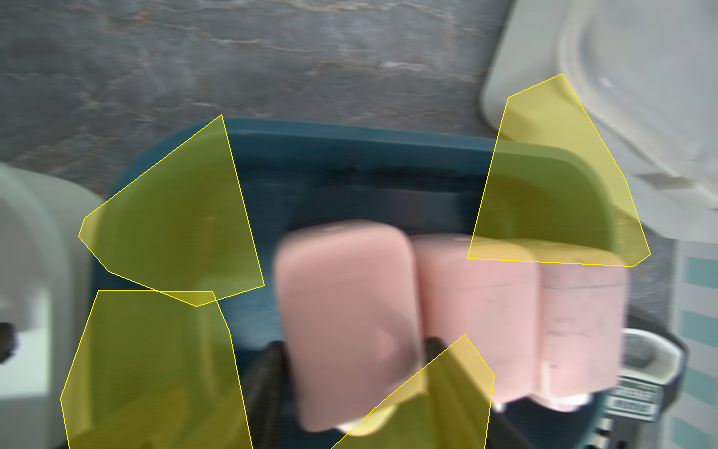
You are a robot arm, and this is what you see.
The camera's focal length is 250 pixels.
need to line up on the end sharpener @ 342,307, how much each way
0.005 m left / 0.022 m up.
